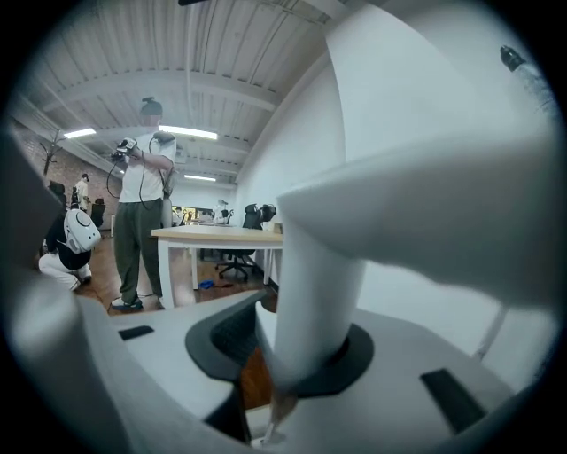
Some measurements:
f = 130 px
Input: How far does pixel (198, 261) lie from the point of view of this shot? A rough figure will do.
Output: The estimated depth of pixel (198, 261) from the camera is 7 ft.
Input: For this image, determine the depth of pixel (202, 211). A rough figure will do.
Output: In camera coordinates, pixel (202, 211) has a depth of 14 ft.
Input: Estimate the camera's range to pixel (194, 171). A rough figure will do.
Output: The camera is separated from pixel (194, 171) by 14 ft.
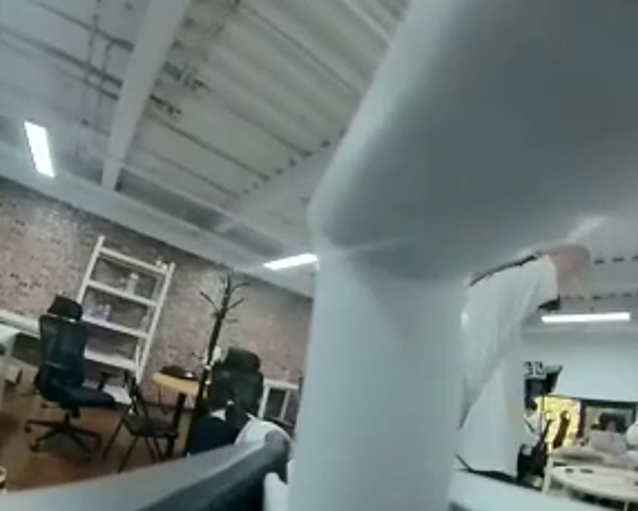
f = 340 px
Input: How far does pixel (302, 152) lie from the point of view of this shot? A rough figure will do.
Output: The estimated depth of pixel (302, 152) from the camera is 10 ft.
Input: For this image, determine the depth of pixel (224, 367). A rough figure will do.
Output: In camera coordinates, pixel (224, 367) has a depth of 8 ft.
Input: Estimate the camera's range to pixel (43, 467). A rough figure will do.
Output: The camera is separated from pixel (43, 467) by 6 ft.
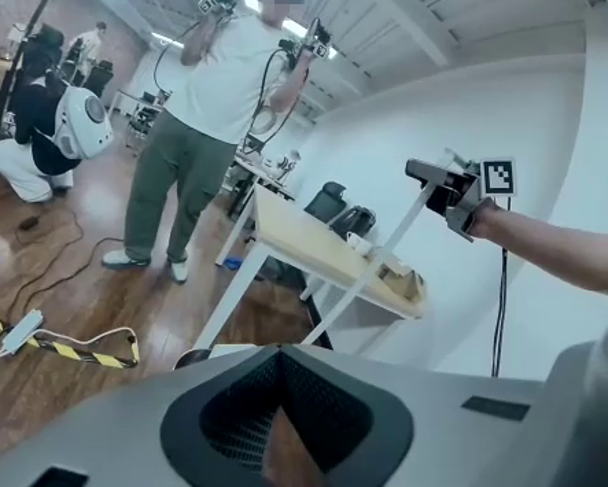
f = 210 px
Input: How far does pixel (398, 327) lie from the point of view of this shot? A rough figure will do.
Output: The estimated depth of pixel (398, 327) from the camera is 4 ft.
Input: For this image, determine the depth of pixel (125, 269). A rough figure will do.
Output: In camera coordinates, pixel (125, 269) has a depth of 3 ft.
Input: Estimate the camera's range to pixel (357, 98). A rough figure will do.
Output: The camera is separated from pixel (357, 98) by 11 ft.
